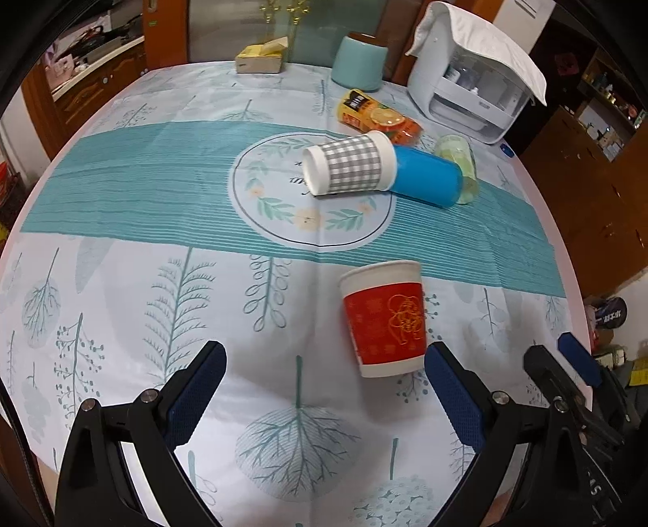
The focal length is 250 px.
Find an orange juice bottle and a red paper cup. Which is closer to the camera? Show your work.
Orange juice bottle: pixel (377, 118), depth ~ 30.0 cm
Red paper cup: pixel (385, 320), depth ~ 16.1 cm
Comparison: 16.1 < 30.0
Answer: red paper cup
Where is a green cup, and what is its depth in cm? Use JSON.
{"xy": [458, 162], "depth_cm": 28.3}
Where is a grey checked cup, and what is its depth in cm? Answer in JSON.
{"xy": [350, 168], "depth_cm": 22.9}
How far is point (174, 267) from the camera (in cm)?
20.2
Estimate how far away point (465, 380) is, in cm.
7.5
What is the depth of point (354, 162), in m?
0.227
